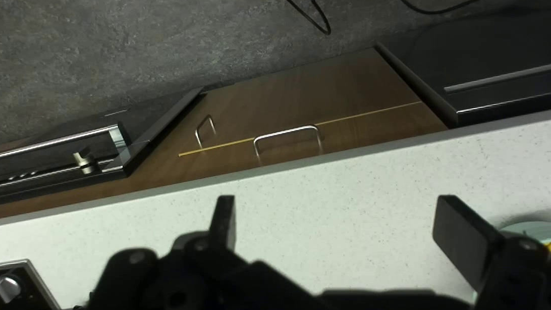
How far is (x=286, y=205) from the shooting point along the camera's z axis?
1.682 feet

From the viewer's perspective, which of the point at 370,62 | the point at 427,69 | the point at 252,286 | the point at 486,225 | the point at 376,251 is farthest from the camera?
the point at 370,62

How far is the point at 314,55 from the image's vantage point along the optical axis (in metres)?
1.326

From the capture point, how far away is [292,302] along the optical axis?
0.084 metres

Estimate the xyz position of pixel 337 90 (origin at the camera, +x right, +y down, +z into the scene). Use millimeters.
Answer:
(142, -149, 860)

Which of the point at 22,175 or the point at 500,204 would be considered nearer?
the point at 500,204

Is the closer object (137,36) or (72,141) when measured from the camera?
(72,141)

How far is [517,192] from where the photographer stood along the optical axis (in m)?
0.470

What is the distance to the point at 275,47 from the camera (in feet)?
4.356

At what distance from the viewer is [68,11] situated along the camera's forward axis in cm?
134.8

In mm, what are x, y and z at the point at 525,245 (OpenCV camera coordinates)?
(76, 28, 115)

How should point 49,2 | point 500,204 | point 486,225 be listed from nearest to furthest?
point 486,225 < point 500,204 < point 49,2

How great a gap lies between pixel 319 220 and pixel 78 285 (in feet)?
1.423

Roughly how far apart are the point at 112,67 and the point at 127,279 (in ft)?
4.946

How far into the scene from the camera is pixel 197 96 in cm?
115.3

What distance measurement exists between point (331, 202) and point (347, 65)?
2.236ft

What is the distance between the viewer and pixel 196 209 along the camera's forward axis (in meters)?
0.530

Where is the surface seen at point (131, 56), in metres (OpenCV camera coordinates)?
(-0.549, -0.376, 1.401)

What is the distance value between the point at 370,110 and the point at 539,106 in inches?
9.72

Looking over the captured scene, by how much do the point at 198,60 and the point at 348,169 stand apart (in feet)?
3.433

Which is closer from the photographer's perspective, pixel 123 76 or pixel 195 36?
pixel 195 36

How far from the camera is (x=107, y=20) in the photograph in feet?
4.435

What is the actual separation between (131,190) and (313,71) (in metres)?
0.716
